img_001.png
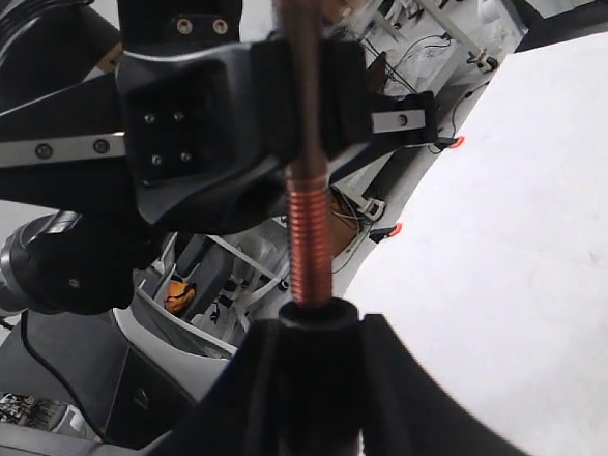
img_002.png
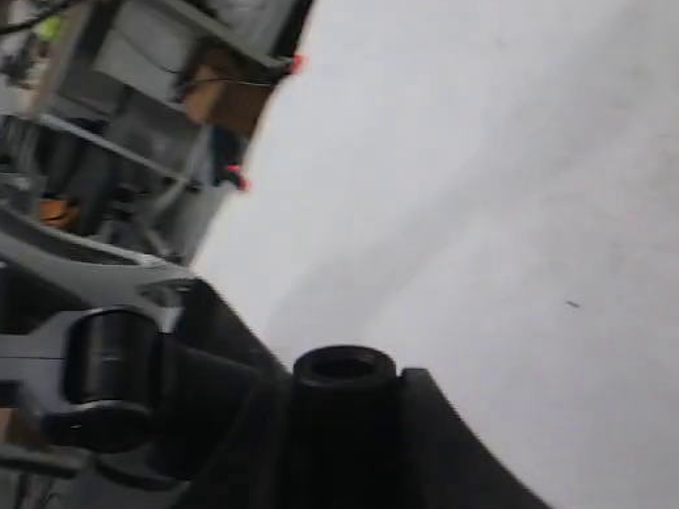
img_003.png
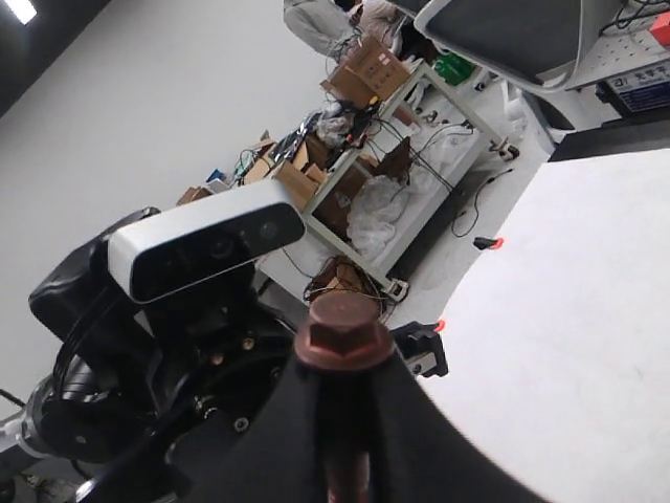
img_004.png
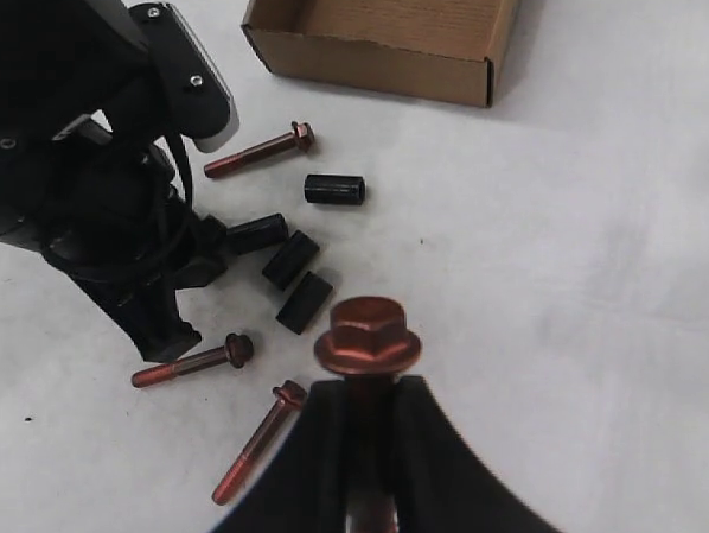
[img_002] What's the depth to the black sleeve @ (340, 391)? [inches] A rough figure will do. Estimated at 4 inches.
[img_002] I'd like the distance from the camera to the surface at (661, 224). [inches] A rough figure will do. The surface at (661, 224) sits about 12 inches away.
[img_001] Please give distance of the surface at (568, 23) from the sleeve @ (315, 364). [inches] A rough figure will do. roughly 29 inches
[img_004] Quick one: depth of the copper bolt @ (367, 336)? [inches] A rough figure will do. Somewhere near 4 inches.
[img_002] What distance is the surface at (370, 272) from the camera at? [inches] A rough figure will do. Roughly 18 inches from the viewpoint.
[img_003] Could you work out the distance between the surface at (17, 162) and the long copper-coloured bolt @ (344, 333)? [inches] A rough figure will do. About 157 inches, straight-line.
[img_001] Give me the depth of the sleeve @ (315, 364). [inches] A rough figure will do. About 4 inches.
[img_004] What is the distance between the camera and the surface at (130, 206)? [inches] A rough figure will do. It's roughly 9 inches from the lens.
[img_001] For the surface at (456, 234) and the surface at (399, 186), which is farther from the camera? That would be the surface at (399, 186).
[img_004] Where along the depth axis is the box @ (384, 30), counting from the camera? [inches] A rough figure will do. Looks like 14 inches.
